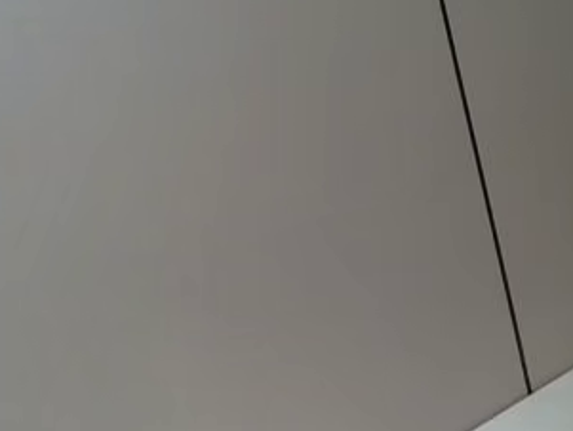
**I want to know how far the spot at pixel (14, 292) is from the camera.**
17.3 inches.

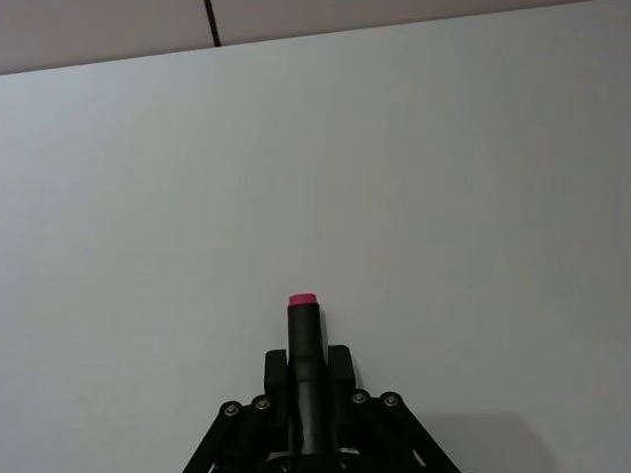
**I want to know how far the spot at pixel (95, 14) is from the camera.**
11.3 inches.

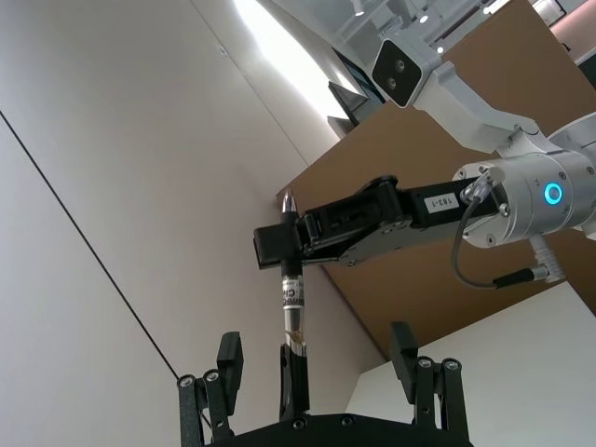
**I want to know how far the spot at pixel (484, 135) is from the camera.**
10.5 inches.

